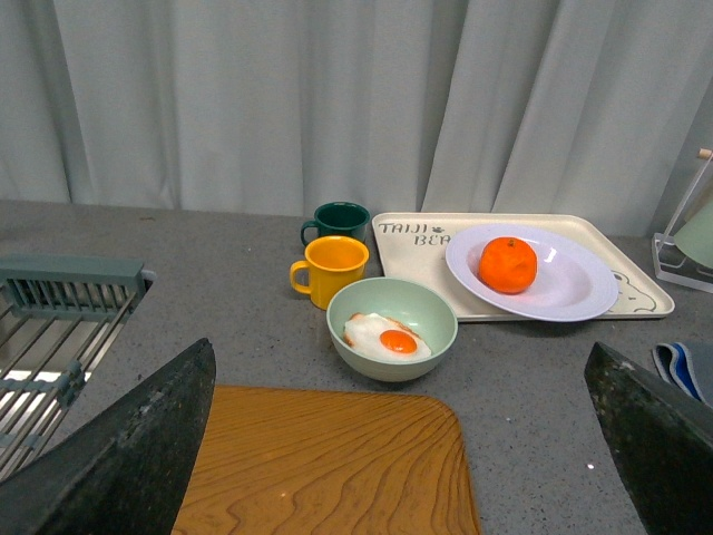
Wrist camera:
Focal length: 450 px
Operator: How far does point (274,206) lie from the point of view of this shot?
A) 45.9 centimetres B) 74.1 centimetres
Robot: B
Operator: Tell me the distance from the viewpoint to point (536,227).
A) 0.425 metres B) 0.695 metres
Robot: B
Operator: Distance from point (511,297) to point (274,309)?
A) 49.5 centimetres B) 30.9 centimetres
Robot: B
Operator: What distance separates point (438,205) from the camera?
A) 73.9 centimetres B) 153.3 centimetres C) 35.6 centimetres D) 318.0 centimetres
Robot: A
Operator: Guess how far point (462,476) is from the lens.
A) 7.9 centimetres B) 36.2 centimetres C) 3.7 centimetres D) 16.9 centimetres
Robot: B
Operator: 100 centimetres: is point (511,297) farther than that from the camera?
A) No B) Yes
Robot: A
